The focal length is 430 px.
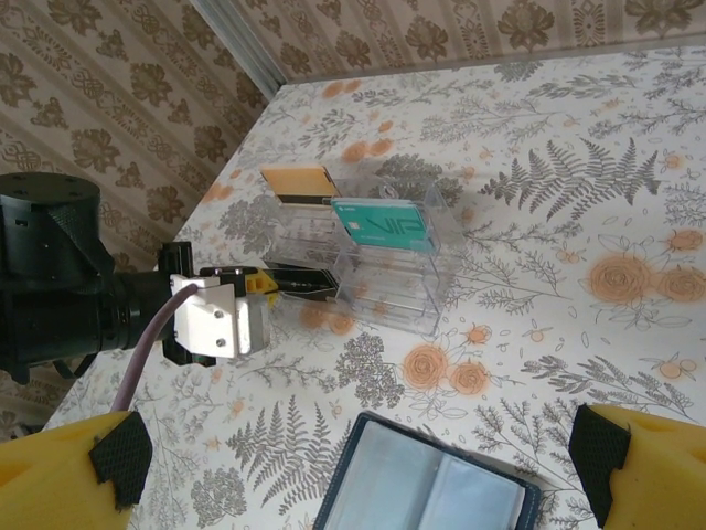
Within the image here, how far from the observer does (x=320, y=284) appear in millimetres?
446

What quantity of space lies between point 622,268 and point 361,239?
22.6 centimetres

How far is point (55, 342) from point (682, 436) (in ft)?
1.080

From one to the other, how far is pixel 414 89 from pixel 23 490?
621 mm

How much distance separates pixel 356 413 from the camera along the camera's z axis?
1.280 ft

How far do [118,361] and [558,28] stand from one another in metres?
0.722

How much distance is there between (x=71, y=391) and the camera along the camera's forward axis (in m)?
0.626

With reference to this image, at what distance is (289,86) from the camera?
79.3 centimetres

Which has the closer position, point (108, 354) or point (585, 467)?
point (585, 467)

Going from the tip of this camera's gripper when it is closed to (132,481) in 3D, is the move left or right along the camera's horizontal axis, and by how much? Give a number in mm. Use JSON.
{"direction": "left", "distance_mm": 47}

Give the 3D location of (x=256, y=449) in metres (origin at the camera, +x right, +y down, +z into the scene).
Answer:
(-0.098, 0.182, 0.421)

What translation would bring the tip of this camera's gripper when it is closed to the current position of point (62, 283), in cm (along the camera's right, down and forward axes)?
(-18.7, -2.4, 17.6)

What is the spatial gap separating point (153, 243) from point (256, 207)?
0.788 ft

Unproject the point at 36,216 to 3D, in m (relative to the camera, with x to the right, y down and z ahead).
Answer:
(-0.185, -0.028, 0.246)

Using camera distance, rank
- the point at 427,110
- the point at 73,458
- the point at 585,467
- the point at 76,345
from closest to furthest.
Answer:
the point at 73,458 → the point at 585,467 → the point at 76,345 → the point at 427,110

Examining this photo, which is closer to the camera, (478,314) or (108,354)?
(478,314)

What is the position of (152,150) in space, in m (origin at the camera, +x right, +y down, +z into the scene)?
(-0.342, -0.191, 0.720)

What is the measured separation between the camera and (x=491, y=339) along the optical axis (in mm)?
365

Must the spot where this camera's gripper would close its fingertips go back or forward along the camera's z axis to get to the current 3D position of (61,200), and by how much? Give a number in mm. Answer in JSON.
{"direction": "forward", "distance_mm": 159}

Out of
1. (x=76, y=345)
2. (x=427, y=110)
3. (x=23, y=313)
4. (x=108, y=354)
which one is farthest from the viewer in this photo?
(x=108, y=354)

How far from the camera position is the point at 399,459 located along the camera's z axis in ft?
1.111

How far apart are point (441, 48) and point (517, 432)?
52.6 centimetres

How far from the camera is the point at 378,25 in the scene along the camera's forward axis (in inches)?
24.99

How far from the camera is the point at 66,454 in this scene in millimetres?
70

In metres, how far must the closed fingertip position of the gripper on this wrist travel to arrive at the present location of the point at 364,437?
0.296

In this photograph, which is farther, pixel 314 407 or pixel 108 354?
pixel 108 354

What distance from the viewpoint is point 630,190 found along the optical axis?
0.373 meters
